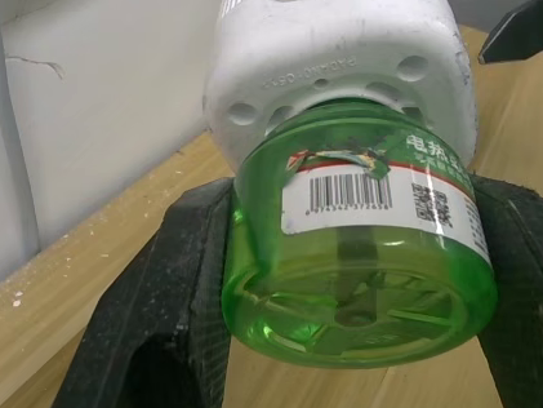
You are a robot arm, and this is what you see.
Edge to edge, how wide is the green translucent plastic liquid bottle in inches? Digits only. 1.4
